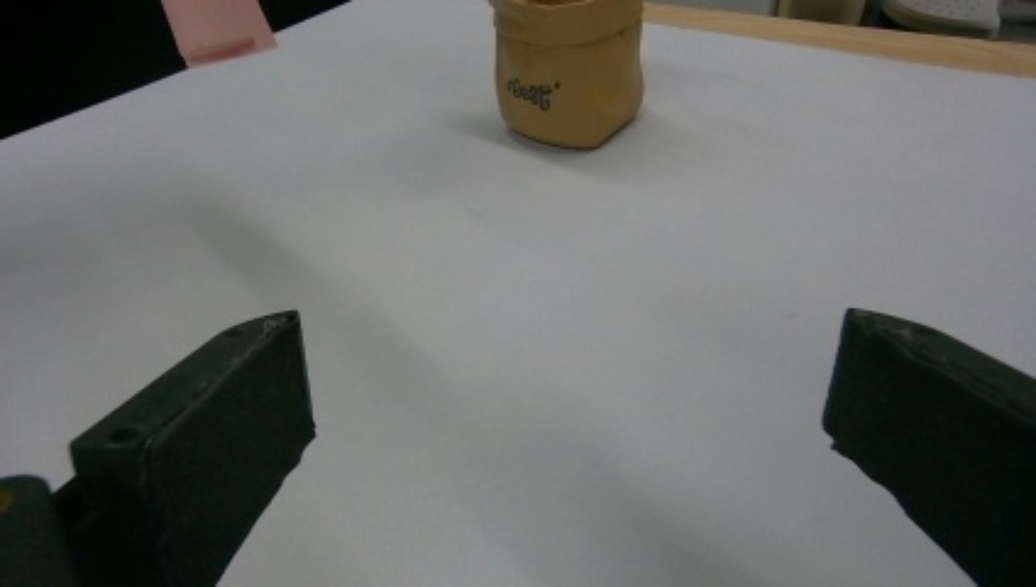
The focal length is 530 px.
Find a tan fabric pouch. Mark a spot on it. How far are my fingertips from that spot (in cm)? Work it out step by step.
Where the fingertips would meet: at (559, 324), depth ≈ 11.2 cm
Tan fabric pouch: at (570, 79), depth ≈ 26.7 cm
Forward = object depth - fingertip depth = 26.7 - 11.2 = 15.5 cm
Right of the fingertips ≈ 1.8 cm
Down from the fingertips ≈ -11.4 cm
Total distance = sqrt(forward^2 + right^2 + down^2) = sqrt(15.5^2 + 1.8^2 + (-11.4)^2) = 19.3 cm
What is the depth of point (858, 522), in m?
0.14
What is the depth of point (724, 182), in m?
0.25
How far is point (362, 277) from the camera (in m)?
0.25
